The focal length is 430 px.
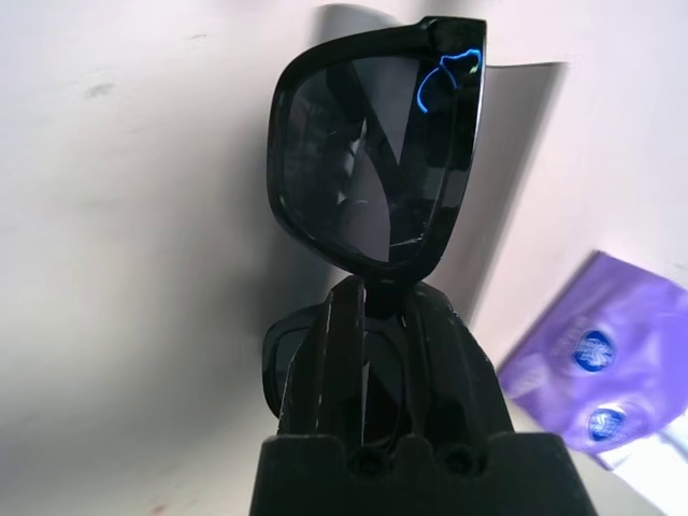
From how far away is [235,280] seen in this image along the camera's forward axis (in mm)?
196

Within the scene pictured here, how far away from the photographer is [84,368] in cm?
18.4

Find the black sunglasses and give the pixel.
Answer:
(371,161)

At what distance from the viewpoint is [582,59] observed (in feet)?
0.735

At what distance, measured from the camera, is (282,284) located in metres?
0.206

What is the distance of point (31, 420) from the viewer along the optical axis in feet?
0.603

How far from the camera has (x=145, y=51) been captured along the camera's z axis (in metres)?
0.148

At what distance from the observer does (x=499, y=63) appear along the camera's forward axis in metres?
0.206

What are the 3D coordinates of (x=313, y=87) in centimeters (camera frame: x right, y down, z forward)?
(-0.8, -5.1, 12.6)

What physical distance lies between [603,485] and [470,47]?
518 millimetres

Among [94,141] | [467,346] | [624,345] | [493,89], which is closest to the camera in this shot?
[467,346]

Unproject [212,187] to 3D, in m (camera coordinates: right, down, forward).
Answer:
(-0.053, -0.029, 0.176)

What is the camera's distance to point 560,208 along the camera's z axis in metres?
0.261

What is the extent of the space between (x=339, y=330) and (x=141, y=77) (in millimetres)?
119

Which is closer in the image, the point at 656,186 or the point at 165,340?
the point at 165,340

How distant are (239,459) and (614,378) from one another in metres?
0.224

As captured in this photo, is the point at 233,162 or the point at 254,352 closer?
the point at 233,162

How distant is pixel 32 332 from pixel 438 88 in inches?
7.05
